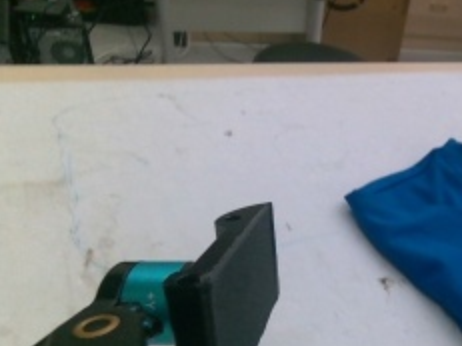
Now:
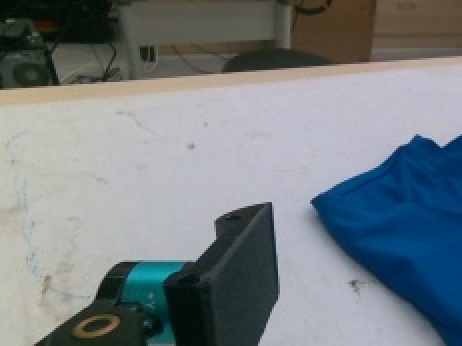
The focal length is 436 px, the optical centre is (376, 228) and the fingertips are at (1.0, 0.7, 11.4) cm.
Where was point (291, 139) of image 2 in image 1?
[325, 133]
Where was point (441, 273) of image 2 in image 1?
out of view
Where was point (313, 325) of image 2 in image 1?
[342, 319]
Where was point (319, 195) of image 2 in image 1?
[352, 191]
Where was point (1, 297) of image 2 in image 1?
[46, 266]
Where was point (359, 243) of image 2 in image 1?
[390, 241]
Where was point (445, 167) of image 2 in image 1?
out of view
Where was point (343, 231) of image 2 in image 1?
[375, 229]
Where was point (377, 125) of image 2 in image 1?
[411, 125]
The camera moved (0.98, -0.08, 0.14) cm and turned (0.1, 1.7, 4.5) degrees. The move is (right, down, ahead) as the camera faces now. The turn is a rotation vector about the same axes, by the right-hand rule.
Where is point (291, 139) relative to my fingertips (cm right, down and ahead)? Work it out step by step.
Match in image 1: (325, 133)
Lens distortion: small
Corrected for the turn = (325, 133) rotated by (-0.1, -1.7, -4.5) degrees = (305, 138)
Shift in x = 305 - 291 = 14 px
Pixels from centre = 305 - 376 = -71 px
Depth = (focal length × move right - pixels from centre × move ahead) / shift = (436 × 0.98 - (-71) × 0.14) / 14 = (427.28 - (-9.94)) / 14 = 437.22 / 14 = 31.2 cm
Right of the camera = (x - centre x) × depth / focal length = (291 - 376) × 31.2 / 436 = -6.1 cm
Down from the camera = (y - centre y) × depth / focal length = (139 - 228) × 31.2 / 436 = -6.4 cm
From the fingertips = (right, down, depth) - fingertips = (-6.1, -6.4, 31.2) - (1.0, 0.7, 11.4) = (-7.1, -7.1, 19.8) cm
Between the fingers? no
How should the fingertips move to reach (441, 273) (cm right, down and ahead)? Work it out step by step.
Match in image 1: out of view, so can't triangulate
Depth by eye ≈ 21.0 cm
Right of the camera = (x - centre x) × depth / focal length = (441 - 376) × 21.0 / 436 = 3.1 cm
Down from the camera = (y - centre y) × depth / focal length = (273 - 228) × 21.0 / 436 = 2.2 cm
From the fingertips = (right, down, depth) - fingertips = (3.1, 2.2, 21.0) - (1.0, 0.7, 11.4) = (2.1, 1.5, 9.6) cm
Between the fingers? no
